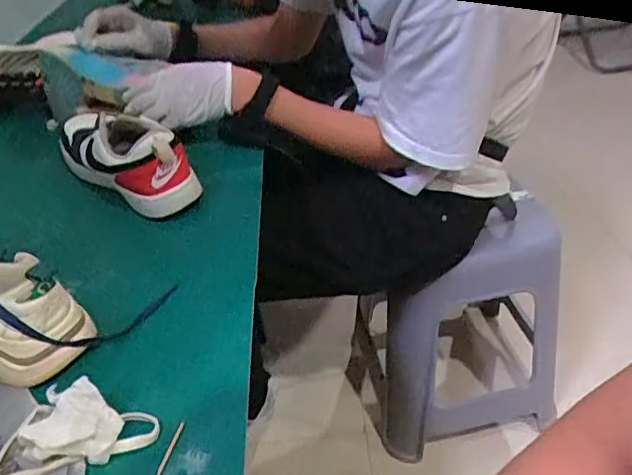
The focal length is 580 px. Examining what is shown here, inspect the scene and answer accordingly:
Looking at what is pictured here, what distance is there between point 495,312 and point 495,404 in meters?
0.324

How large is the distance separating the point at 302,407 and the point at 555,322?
597mm

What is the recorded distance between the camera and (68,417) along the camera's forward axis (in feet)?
1.361

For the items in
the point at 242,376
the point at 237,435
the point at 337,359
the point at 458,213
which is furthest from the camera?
the point at 337,359

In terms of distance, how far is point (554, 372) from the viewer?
117.8 centimetres

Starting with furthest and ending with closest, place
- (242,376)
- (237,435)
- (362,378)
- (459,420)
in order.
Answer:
(362,378), (459,420), (242,376), (237,435)

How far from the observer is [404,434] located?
49.16 inches

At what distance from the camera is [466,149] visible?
738mm

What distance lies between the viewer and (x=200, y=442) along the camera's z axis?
420mm

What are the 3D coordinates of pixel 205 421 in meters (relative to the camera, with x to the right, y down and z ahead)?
(-0.083, 0.138, 0.432)

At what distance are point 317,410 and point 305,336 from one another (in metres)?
0.206

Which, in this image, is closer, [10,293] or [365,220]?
[10,293]

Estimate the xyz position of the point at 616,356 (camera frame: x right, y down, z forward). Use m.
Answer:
(0.663, 0.263, 1.270)

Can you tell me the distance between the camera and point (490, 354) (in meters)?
1.406

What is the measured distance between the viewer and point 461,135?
0.713 m

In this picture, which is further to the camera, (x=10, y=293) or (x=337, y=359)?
(x=337, y=359)

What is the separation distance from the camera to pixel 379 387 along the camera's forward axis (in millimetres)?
1316

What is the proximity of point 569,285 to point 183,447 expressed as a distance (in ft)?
3.125

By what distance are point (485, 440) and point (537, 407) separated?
0.126m

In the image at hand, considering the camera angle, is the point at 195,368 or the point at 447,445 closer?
the point at 195,368

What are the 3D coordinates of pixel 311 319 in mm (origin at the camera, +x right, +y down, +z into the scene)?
(-11, 209, 1465)

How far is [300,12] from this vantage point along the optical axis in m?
1.100

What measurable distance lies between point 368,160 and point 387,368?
629mm
